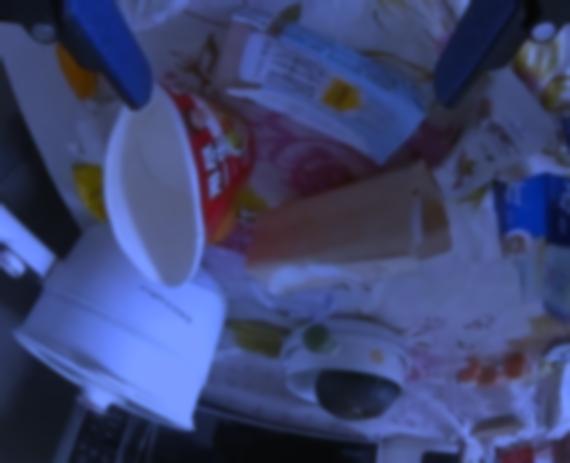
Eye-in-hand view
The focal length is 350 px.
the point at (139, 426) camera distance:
42.1 cm.
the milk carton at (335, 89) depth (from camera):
17.8 cm.
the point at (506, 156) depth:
19.8 cm.
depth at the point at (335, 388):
38.1 cm.
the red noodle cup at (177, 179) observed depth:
18.0 cm.
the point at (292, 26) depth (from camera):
16.1 cm.
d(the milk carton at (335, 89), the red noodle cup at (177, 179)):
9.9 cm.
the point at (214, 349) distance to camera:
39.0 cm.
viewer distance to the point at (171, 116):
15.7 cm.
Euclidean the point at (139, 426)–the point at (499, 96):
56.0 cm.
